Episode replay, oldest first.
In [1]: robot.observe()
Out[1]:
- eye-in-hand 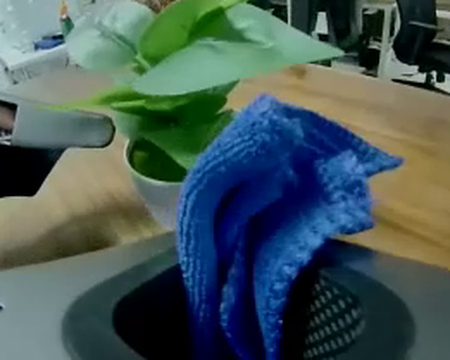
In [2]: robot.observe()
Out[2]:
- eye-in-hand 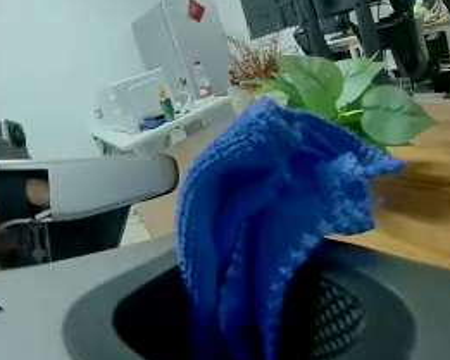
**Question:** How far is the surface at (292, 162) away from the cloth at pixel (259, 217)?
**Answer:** 21 millimeters

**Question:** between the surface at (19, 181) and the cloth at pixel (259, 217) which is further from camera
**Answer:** the surface at (19, 181)

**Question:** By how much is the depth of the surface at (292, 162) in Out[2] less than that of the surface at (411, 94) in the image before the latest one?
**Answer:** 273 millimeters

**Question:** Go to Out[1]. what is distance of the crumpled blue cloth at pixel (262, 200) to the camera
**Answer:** 86 millimeters

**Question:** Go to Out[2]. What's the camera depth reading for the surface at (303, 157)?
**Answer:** 83 millimeters

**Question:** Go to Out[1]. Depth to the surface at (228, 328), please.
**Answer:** 93 millimeters

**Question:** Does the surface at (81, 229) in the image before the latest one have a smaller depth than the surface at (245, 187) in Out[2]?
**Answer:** no

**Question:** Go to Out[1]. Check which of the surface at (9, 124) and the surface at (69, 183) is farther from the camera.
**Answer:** the surface at (69, 183)

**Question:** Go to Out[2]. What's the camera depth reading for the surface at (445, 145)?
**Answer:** 325 millimeters

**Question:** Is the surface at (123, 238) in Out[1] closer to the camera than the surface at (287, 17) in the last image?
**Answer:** yes

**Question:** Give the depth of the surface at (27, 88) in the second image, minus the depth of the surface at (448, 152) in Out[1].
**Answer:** 1386 millimeters

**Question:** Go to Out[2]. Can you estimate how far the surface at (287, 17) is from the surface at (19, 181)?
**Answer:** 1144 millimeters

